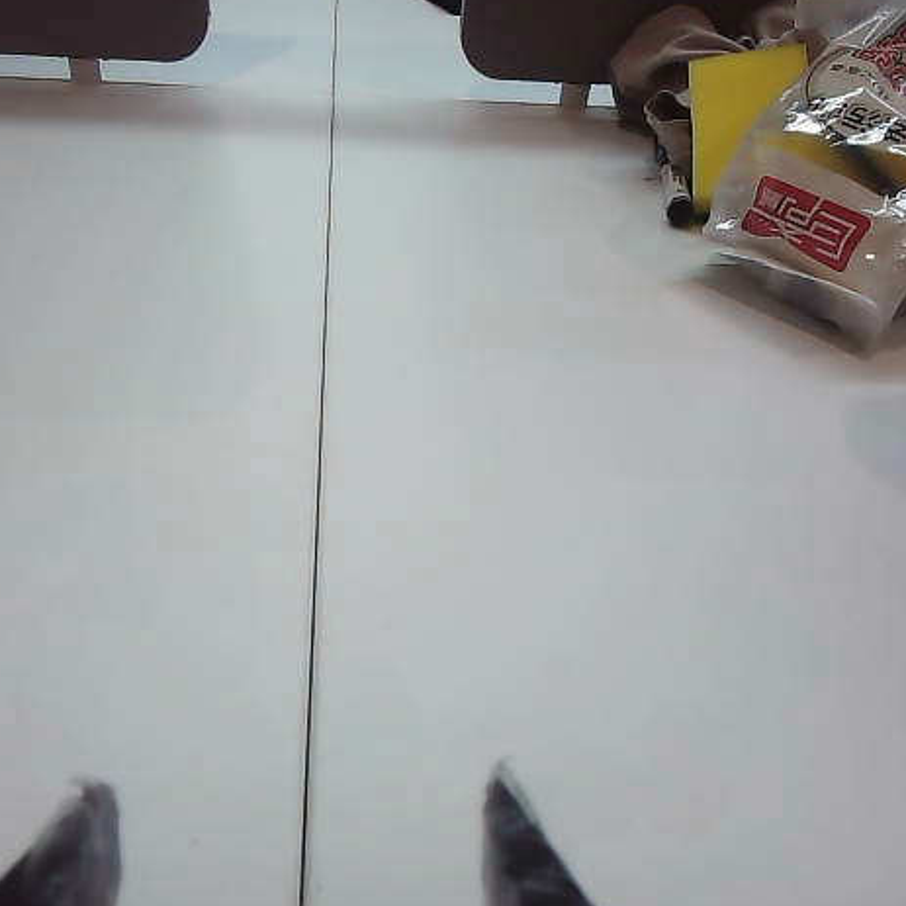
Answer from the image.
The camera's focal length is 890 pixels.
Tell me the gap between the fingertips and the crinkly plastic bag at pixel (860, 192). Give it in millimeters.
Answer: I'd put it at 441 millimeters.
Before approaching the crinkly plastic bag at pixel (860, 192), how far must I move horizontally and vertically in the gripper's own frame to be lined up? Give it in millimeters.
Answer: It's 230 millimeters to the right and 43 millimeters down.
